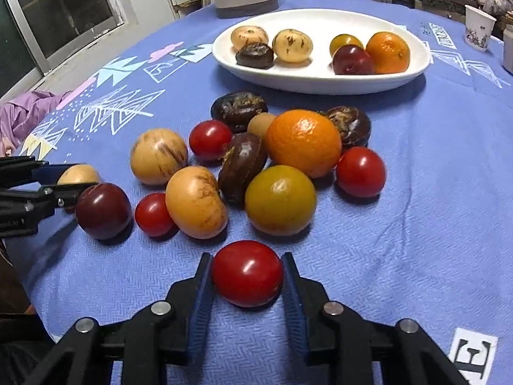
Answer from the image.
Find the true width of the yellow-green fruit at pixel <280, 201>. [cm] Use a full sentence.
Measured across, the yellow-green fruit at pixel <280, 201> comes to 3.7 cm.

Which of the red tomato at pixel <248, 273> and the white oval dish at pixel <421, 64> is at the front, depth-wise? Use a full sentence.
In this photo, of the red tomato at pixel <248, 273> and the white oval dish at pixel <421, 64>, the one closer to the camera is the red tomato.

